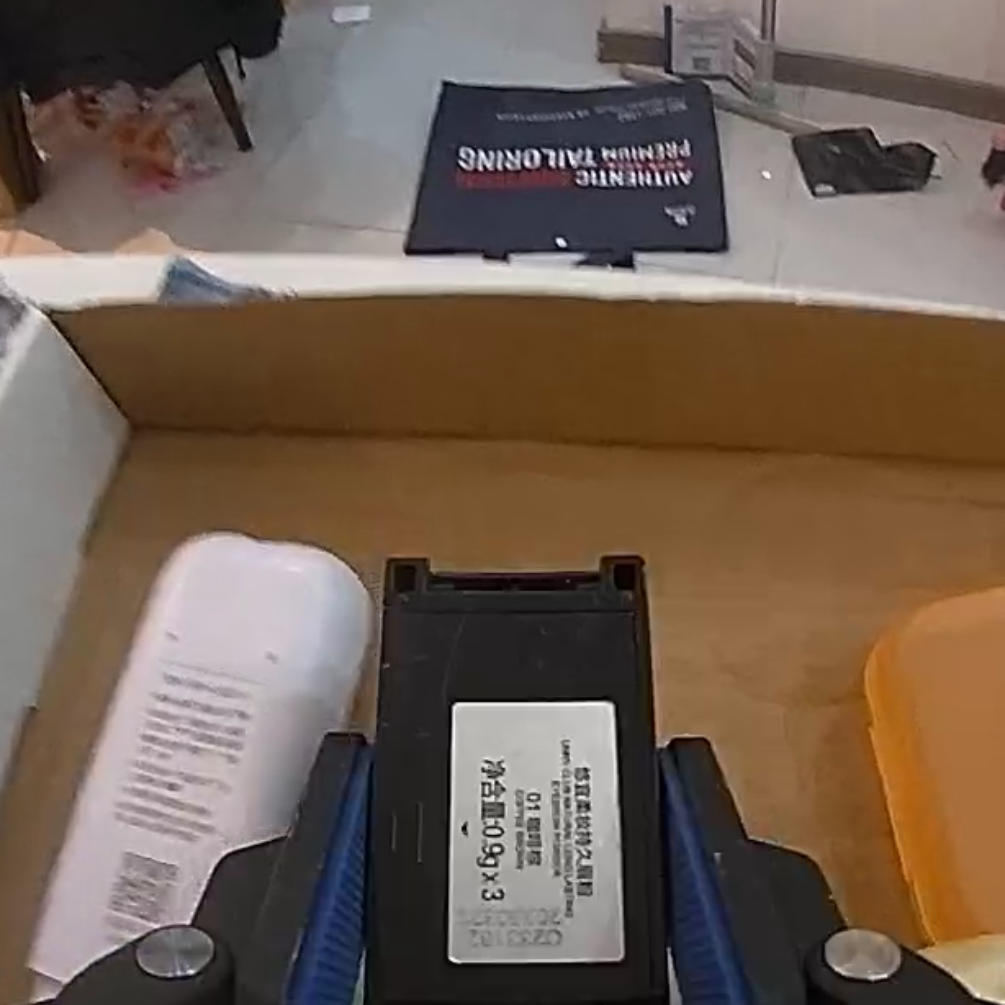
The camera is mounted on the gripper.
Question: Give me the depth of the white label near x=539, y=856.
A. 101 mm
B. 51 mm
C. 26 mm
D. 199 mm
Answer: A. 101 mm

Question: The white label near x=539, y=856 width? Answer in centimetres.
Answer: 1.7 cm

